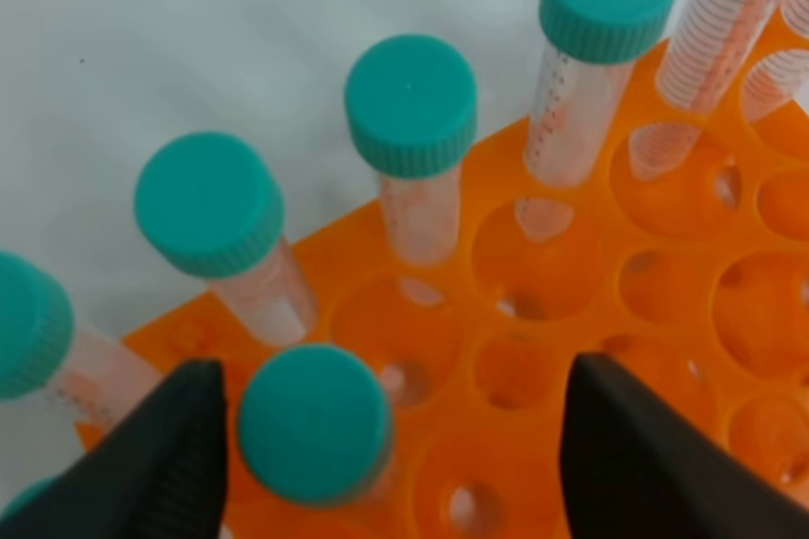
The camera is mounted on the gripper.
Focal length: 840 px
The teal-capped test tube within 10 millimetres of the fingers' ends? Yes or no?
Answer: No
